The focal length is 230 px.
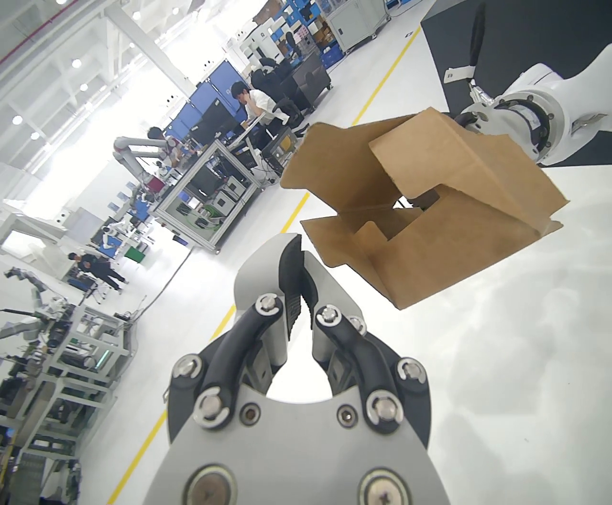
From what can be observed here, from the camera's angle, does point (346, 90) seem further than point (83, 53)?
No

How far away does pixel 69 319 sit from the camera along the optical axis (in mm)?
3022

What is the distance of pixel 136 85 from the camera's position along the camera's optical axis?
6375 millimetres

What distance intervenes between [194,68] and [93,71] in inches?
112.43

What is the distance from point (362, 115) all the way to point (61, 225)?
8.975 m

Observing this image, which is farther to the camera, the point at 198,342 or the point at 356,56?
the point at 356,56

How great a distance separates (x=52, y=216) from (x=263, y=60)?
7704 mm

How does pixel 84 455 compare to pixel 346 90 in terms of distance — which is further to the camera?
pixel 346 90

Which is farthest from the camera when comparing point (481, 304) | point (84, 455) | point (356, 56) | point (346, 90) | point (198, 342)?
point (356, 56)

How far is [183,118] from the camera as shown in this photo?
692.8 centimetres

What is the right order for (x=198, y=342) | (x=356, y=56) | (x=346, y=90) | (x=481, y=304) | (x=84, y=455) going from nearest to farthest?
(x=481, y=304)
(x=198, y=342)
(x=84, y=455)
(x=346, y=90)
(x=356, y=56)

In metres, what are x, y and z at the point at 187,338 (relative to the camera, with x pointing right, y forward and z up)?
(-1.173, 2.376, -0.885)

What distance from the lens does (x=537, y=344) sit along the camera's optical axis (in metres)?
0.312

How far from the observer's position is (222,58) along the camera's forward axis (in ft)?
21.160

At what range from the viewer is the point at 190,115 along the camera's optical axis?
693.9 cm

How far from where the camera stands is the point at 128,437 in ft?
6.863

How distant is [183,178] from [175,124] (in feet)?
18.973

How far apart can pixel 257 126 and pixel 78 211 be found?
7.159 meters

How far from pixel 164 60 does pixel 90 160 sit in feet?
11.953

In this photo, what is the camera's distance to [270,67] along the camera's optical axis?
3581mm

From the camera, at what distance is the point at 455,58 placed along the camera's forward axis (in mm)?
762

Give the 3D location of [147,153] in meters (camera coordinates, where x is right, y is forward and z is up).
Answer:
(-2.002, 2.937, 1.352)

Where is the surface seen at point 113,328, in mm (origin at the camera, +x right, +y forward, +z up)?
(-2942, 3491, -1174)
